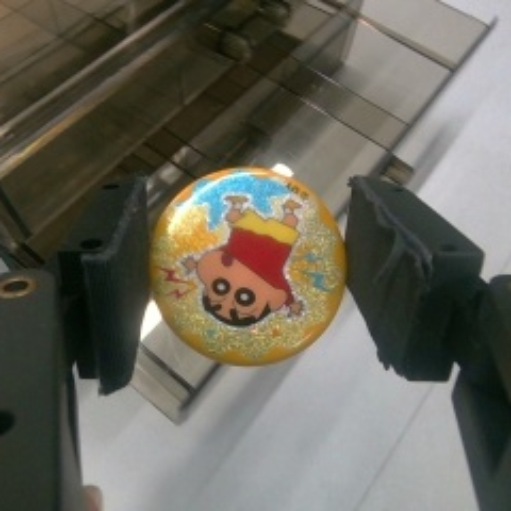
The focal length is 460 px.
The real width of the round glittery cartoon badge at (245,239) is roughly 4.0 centimetres.
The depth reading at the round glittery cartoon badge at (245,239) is 9.4 centimetres.
